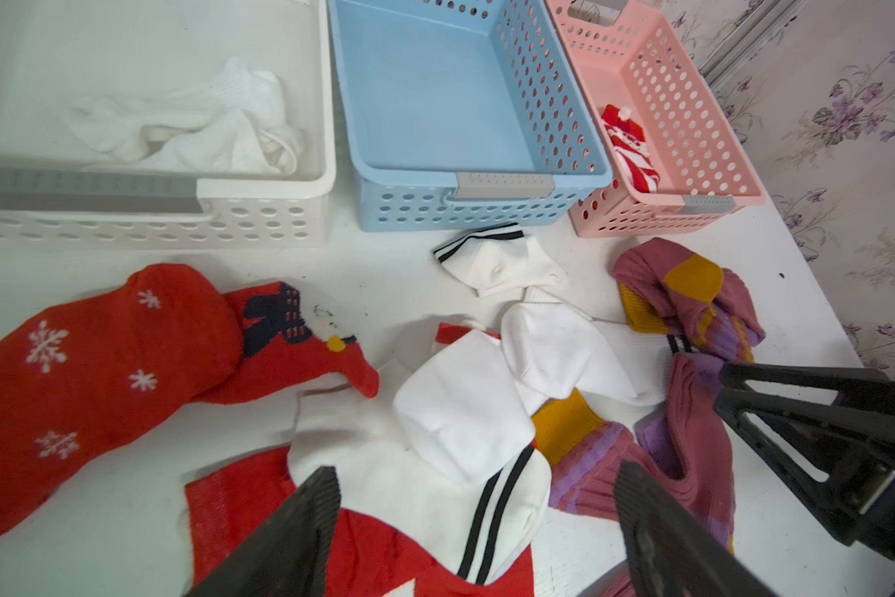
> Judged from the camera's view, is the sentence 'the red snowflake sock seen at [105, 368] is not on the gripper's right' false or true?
True.
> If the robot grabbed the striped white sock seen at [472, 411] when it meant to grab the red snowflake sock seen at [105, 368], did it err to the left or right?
Right.
